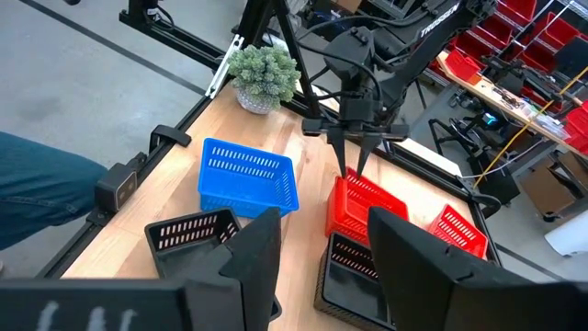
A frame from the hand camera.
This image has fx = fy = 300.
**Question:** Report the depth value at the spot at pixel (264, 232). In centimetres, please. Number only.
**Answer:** 8.2

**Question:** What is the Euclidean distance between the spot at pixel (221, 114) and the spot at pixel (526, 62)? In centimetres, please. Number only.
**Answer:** 499.3

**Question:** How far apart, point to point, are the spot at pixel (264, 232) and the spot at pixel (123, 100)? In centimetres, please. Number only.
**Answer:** 183.6

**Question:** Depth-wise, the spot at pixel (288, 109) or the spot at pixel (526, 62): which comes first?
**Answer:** spot at pixel (288, 109)

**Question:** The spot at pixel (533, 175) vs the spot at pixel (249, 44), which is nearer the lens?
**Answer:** spot at pixel (249, 44)

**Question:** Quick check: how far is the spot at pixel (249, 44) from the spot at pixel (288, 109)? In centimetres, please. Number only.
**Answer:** 18.0

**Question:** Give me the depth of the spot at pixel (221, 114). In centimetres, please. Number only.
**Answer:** 61.9

